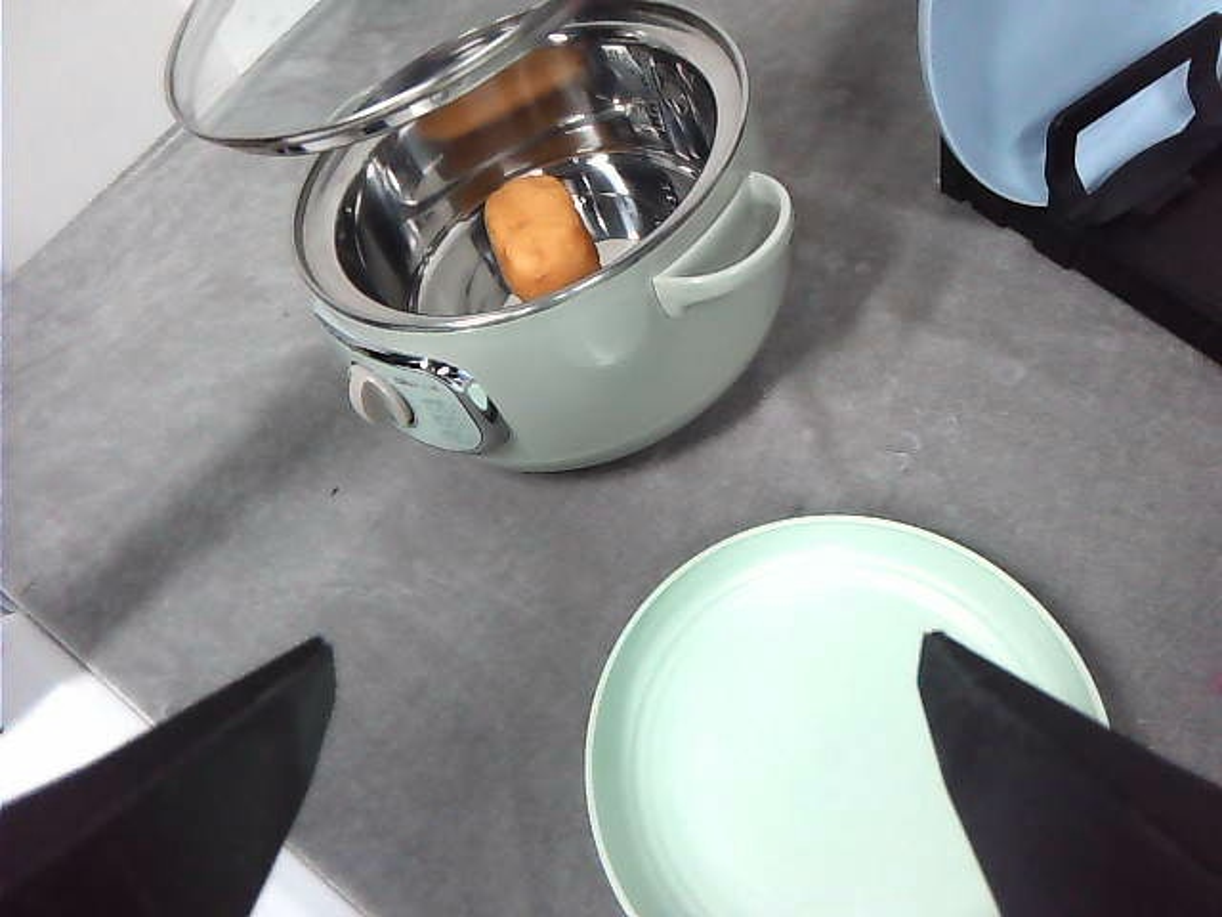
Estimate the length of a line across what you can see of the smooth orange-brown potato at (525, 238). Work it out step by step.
Real span ≈ 4.8 cm
Edge pixels: (494, 253), (578, 215)
Span in the image = √((578 − 494)² + (253 − 215)²) = 92 px
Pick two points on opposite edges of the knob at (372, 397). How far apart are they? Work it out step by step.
Real span ≈ 3.5 cm
Edge pixels: (350, 375), (401, 426)
Span in the image = √((401 − 350)² + (426 − 375)²) = 72 px
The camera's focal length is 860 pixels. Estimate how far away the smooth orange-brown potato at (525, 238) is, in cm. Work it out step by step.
Depth = focal length × real span ÷ span in the image = 860 × 4.8 ÷ 92 = 44.9 cm
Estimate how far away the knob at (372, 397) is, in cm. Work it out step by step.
Depth = focal length × real span ÷ span in the image = 860 × 3.5 ÷ 72 = 41.8 cm
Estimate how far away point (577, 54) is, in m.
0.475
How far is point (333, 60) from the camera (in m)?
0.819
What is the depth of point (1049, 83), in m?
0.442
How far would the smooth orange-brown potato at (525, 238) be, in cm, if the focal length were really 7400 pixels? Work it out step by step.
Depth = focal length × real span ÷ span in the image = 7400 × 4.8 ÷ 92 = 386.1 cm
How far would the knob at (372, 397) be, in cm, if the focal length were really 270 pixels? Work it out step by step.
Depth = focal length × real span ÷ span in the image = 270 × 3.5 ÷ 72 = 13.1 cm
